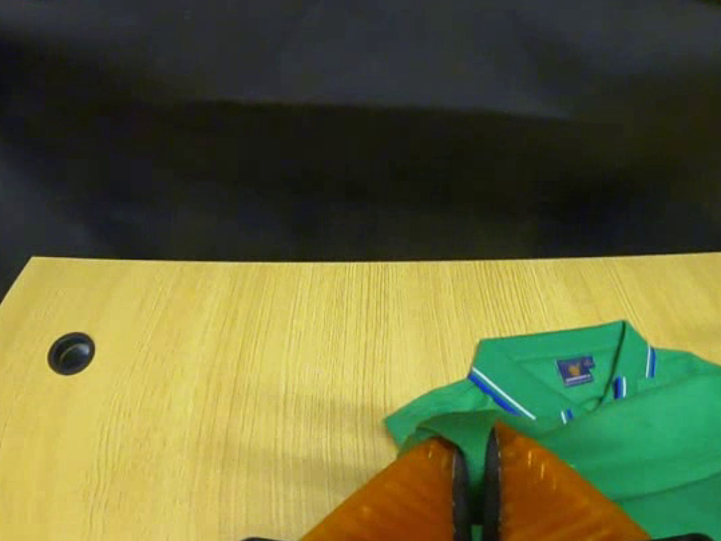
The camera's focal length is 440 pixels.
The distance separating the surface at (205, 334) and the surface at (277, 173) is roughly 7.5 inches.
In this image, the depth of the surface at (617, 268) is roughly 16.4 inches.
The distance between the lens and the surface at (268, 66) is 12.8 inches.
